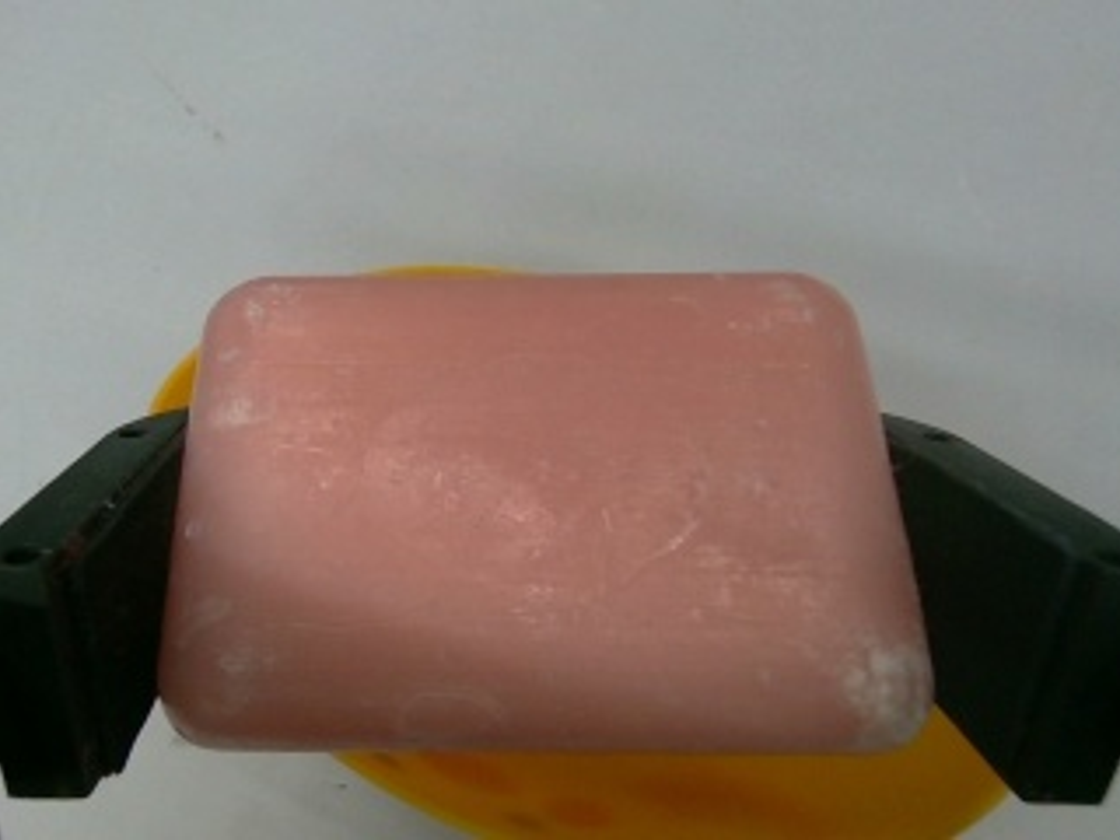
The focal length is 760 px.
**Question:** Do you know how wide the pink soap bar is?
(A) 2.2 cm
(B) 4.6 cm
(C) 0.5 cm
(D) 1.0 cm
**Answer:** (B) 4.6 cm

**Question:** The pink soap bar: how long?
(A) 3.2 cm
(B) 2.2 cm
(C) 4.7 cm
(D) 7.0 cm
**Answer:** (D) 7.0 cm

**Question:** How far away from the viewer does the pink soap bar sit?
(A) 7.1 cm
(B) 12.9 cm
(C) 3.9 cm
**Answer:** (A) 7.1 cm

